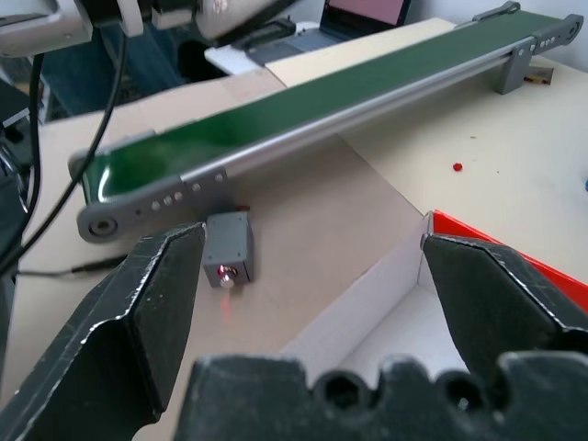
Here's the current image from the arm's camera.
Question: Which of these is closer to the viewer: the spot at pixel column 382, row 302 or the spot at pixel column 167, row 389?
(A) the spot at pixel column 167, row 389 (B) the spot at pixel column 382, row 302
Answer: A

Question: Which of these is closer to the viewer: the spot at pixel column 480, row 353 or the spot at pixel column 313, row 277?
(A) the spot at pixel column 480, row 353 (B) the spot at pixel column 313, row 277
Answer: A

Question: Which of these is closer to the viewer: the spot at pixel column 477, row 342 or the spot at pixel column 492, row 183?
(A) the spot at pixel column 492, row 183 (B) the spot at pixel column 477, row 342
Answer: B

Question: How far away from the viewer does the spot at pixel column 552, row 19 sit?
(A) 19.8 inches (B) 28.7 inches
Answer: A

Question: how far between the spot at pixel column 313, row 277 and the spot at pixel column 492, row 183
(A) 8.6 inches (B) 5.1 inches
Answer: A

